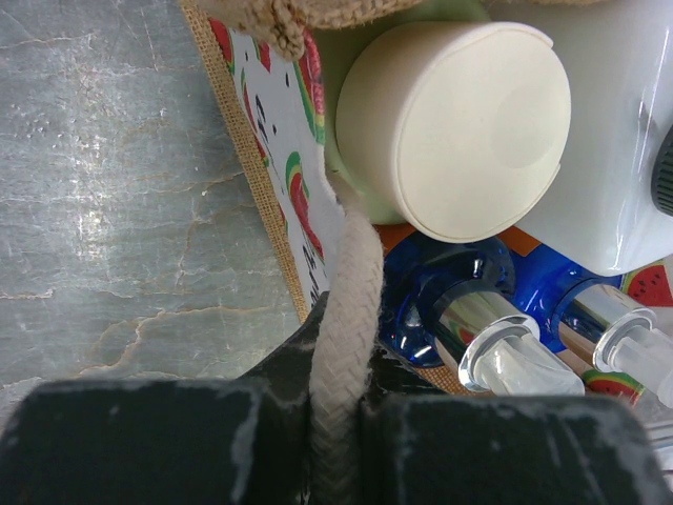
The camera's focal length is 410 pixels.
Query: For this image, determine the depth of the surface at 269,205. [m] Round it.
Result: 0.24 m
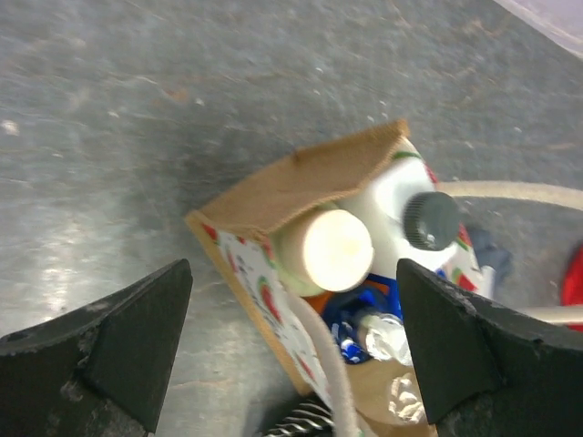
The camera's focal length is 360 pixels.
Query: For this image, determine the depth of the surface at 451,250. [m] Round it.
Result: 0.23 m
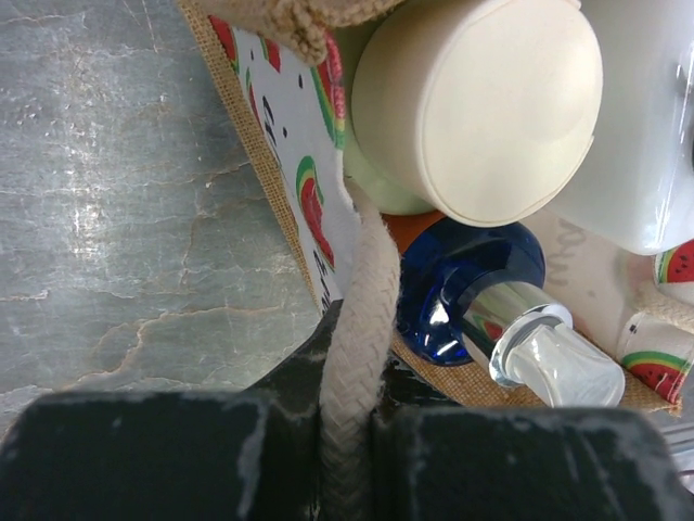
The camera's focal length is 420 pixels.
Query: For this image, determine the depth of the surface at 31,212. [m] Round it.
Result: 0.20 m
